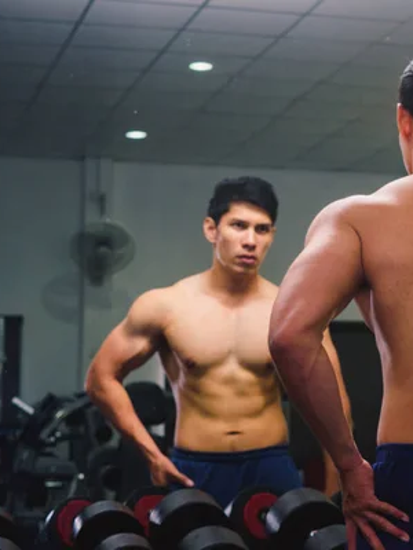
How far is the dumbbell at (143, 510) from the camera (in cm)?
362.3
